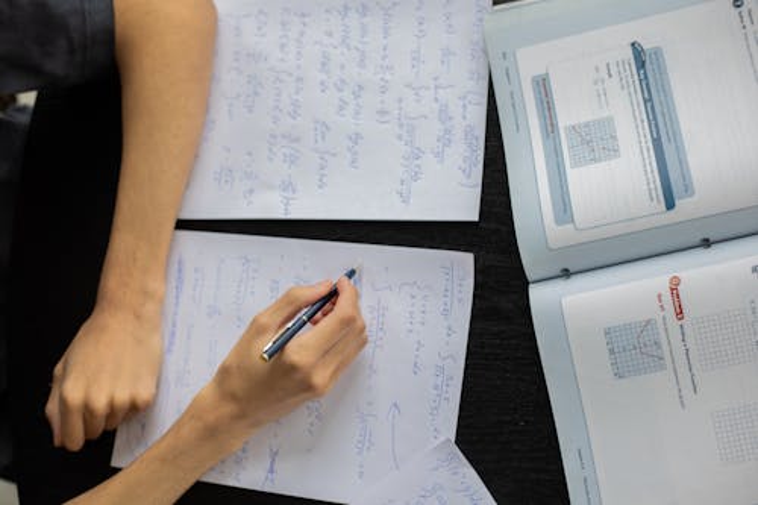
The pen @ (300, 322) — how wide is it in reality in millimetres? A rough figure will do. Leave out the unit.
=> 11
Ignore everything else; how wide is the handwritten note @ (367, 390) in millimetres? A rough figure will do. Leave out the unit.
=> 243
